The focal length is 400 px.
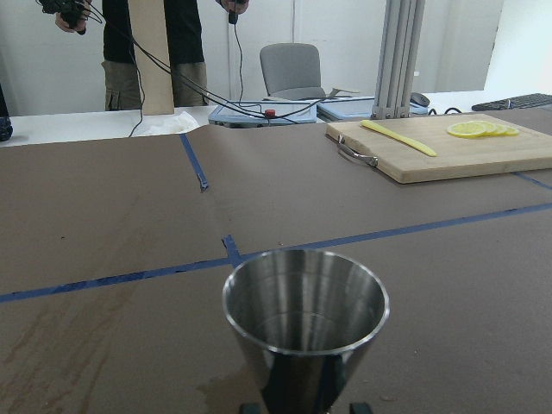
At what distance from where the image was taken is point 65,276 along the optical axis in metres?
0.319

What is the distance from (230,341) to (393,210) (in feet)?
0.816

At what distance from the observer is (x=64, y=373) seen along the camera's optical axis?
233mm

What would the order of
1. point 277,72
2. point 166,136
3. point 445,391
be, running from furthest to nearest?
1. point 277,72
2. point 166,136
3. point 445,391

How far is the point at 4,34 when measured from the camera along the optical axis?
2024 millimetres

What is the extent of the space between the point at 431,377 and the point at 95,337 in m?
0.211

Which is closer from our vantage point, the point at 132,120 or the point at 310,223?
the point at 310,223

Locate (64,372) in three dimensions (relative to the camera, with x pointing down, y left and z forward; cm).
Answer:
(9.6, 12.5, 23.5)

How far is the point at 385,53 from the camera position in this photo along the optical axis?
0.702 m

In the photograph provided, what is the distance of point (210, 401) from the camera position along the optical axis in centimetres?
21.9

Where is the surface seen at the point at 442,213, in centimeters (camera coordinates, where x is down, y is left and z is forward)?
(0.4, -17.6, 42.6)

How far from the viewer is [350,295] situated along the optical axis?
0.467ft

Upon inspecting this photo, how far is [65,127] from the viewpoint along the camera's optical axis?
1.095 m

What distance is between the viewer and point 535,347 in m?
0.256

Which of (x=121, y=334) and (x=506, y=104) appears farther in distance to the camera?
(x=506, y=104)

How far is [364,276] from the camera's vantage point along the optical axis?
136 millimetres

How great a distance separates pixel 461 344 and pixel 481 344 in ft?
0.043

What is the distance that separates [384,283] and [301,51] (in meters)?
2.156

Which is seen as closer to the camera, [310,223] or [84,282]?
[84,282]

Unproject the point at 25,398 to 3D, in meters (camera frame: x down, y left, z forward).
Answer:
(0.104, 0.137, 0.218)

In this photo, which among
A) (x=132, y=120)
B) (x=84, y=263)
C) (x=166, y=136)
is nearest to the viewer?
(x=84, y=263)

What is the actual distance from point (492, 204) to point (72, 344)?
16.84 inches

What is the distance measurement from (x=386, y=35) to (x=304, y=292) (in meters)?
0.660
